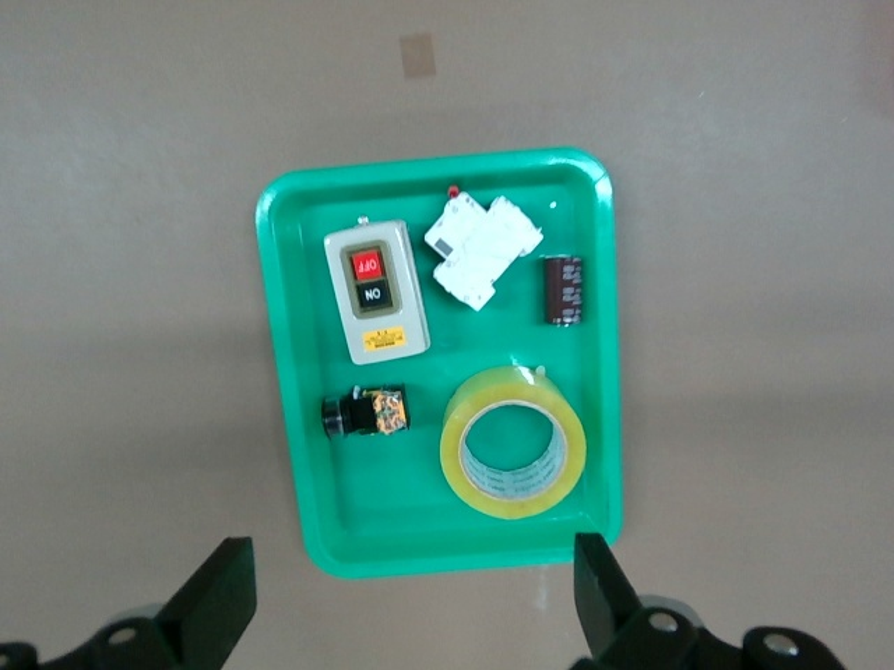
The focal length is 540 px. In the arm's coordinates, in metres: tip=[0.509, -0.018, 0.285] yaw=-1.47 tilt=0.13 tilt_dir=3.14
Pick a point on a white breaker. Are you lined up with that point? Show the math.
White breaker: pixel (479, 240)
Where the gripper would land: (443, 343)
Gap right in the image ≈ 0.029 m
Gap up in the image ≈ 0.084 m
Image right, in the arm's axes = (cos(yaw), sin(yaw)) = (cos(-1.47), sin(-1.47)) = (0.101, -0.995)
Image up, in the arm's axes = (-sin(yaw), cos(yaw)) = (0.995, 0.101)
Move = gap right × image right + gap up × image up = 0.029 × (0.101, -0.995) + 0.084 × (0.995, 0.101) = (0.087, -0.020) m
Goal = tip + move = (0.509, -0.018) + (0.087, -0.020) = (0.596, -0.038) m
Distance to move = √(0.087² + (-0.020)²) = 0.089 m
Lined up (within 0.02 m)? 0.089 ≥ 0.02, so no
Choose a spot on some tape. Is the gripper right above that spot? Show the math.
Tape: pixel (525, 492)
Where the gripper would land: (443, 343)
Gap right in the image ≈ 0.063 m
Gap up in the image ≈ -0.111 m
Image right, in the arm's axes = (cos(yaw), sin(yaw)) = (cos(-1.47), sin(-1.47)) = (0.101, -0.995)
Image up, in the arm's axes = (-sin(yaw), cos(yaw)) = (0.995, 0.101)
Move = gap right × image right + gap up × image up = 0.063 × (0.101, -0.995) + (-0.111) × (0.995, 0.101) = (-0.104, -0.074) m
Goal = tip + move = (0.509, -0.018) + (-0.104, -0.074) = (0.405, -0.092) m
Distance to move = √((-0.104)² + (-0.074)²) = 0.128 m
Lined up (within 0.02 m)? 0.128 ≥ 0.02, so no
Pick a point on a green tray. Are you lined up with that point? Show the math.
Green tray: pixel (383, 515)
Where the gripper would land: (443, 343)
Gap right in the image ≈ -0.056 m
Gap up in the image ≈ -0.153 m
Image right, in the arm's axes = (cos(yaw), sin(yaw)) = (cos(-1.47), sin(-1.47)) = (0.101, -0.995)
Image up, in the arm's axes = (-sin(yaw), cos(yaw)) = (0.995, 0.101)
Move = gap right × image right + gap up × image up = -0.056 × (0.101, -0.995) + (-0.153) × (0.995, 0.101) = (-0.158, 0.040) m
Goal = tip + move = (0.509, -0.018) + (-0.158, 0.040) = (0.351, 0.022) m
Distance to move = √((-0.158)² + 0.040²) = 0.163 m
Lined up (within 0.02 m)? 0.163 ≥ 0.02, so no
